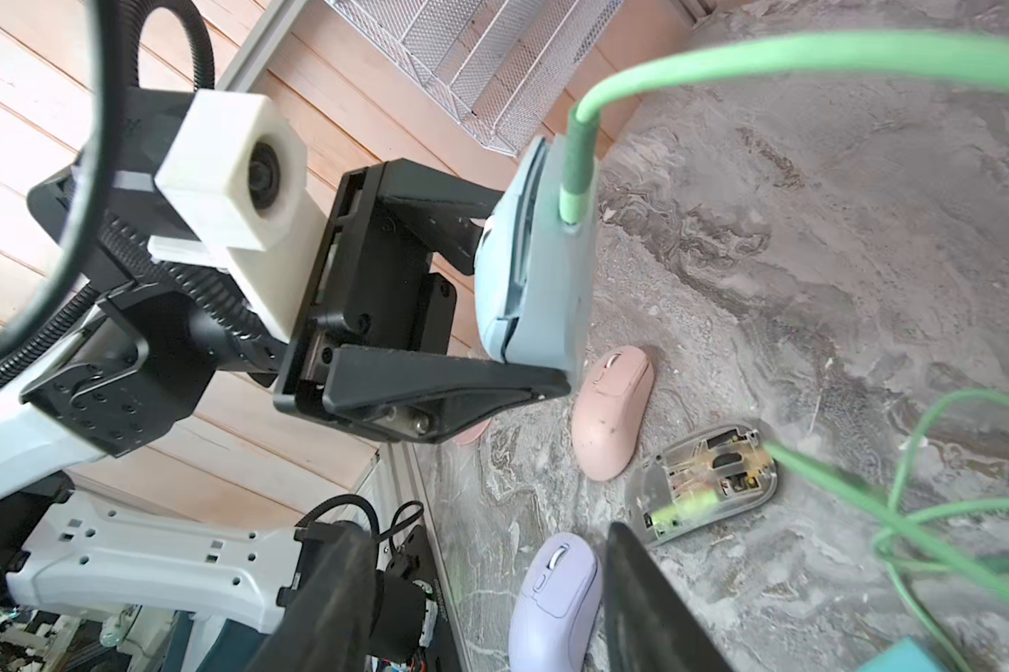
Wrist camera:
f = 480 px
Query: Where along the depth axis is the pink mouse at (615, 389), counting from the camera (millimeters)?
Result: Depth: 398 mm.
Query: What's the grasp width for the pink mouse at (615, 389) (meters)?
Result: About 0.055 m across.
